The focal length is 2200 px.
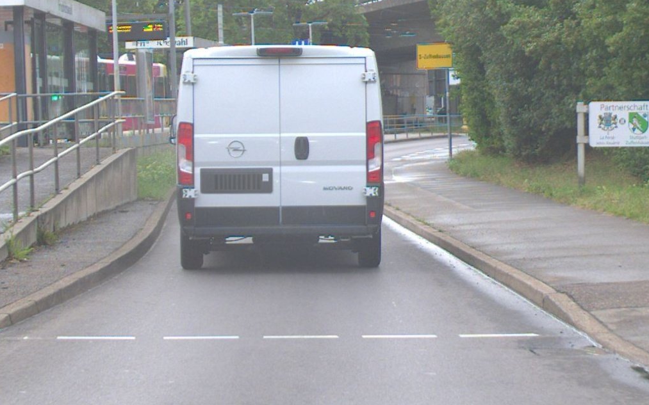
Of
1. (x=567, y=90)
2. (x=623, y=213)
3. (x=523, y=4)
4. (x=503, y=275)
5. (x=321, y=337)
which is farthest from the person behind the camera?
(x=567, y=90)

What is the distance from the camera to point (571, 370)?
12955 millimetres

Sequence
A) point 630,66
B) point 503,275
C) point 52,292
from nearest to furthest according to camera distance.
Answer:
point 52,292
point 503,275
point 630,66

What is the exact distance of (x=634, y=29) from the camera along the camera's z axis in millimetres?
32293

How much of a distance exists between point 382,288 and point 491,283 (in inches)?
39.5

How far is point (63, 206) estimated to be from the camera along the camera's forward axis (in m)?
23.9

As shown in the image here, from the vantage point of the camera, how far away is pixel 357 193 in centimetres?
2068

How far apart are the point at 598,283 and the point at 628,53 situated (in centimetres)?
1647

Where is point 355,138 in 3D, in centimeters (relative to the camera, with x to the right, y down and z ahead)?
(29, -60, 2063)

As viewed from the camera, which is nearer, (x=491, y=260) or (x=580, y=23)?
(x=491, y=260)

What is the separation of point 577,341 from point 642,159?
19578 millimetres

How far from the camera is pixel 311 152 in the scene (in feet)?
67.8

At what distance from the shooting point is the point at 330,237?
2091 cm

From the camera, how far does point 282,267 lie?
20.9 metres

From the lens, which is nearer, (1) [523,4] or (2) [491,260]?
(2) [491,260]

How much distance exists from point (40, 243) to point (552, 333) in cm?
735

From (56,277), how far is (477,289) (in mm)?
3526

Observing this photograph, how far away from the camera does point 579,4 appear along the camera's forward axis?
37.3 metres

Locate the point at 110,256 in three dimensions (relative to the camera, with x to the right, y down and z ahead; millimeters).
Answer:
(-2010, 511, 20669)

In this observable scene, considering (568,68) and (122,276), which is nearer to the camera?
(122,276)

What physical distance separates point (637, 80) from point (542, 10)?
2544 mm

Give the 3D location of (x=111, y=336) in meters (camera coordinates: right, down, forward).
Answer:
(-1.44, 0.90, 14.90)

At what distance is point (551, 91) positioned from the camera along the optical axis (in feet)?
142
